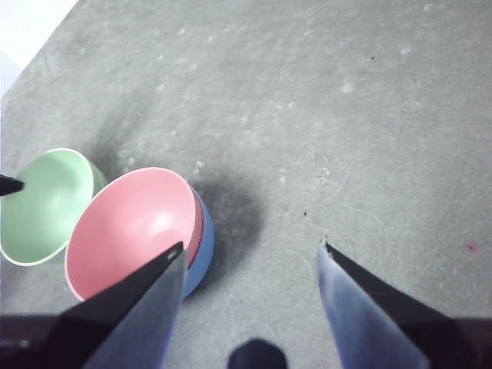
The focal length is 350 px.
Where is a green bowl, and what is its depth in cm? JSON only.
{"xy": [40, 214], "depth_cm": 47.6}
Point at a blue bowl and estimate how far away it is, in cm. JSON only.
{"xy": [198, 267], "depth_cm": 33.4}
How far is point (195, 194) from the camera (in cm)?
34.4
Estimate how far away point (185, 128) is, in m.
0.527
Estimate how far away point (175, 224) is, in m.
0.419
